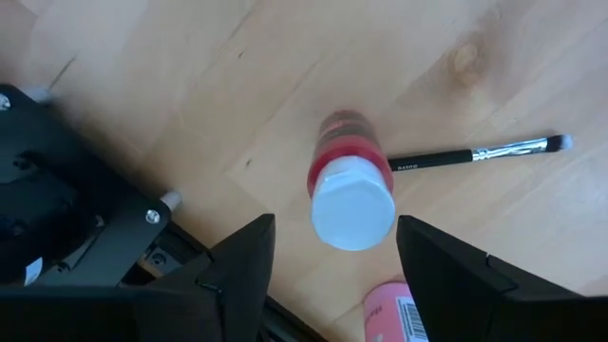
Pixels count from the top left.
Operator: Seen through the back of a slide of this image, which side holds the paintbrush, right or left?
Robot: Left
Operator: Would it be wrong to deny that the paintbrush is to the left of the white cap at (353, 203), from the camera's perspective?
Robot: No
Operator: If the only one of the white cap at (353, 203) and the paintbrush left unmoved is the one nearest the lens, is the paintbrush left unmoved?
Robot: No
